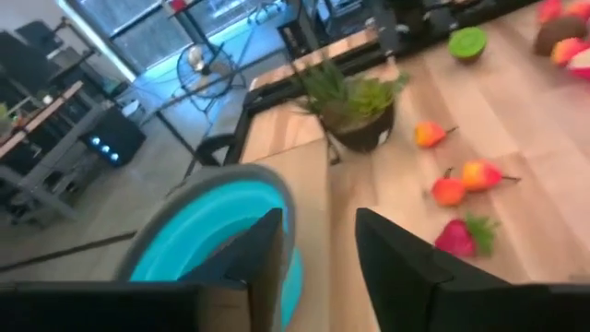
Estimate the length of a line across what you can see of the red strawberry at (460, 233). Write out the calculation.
Physical size ≈ 4.2 cm
Endpoints: (443, 230), (492, 241)
Size in the image = √((492 − 443)² + (241 − 230)²) = 50 px
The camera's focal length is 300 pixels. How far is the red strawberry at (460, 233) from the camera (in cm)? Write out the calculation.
Distance = focal length × physical size ÷ size in the image = 300 × 4.2 ÷ 50 = 25.2 cm
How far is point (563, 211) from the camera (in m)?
0.259
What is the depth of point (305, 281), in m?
0.278
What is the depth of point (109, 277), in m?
1.964
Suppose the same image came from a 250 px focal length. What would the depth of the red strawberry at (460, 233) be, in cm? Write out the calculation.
Distance = focal length × physical size ÷ size in the image = 250 × 4.2 ÷ 50 = 21.0 cm
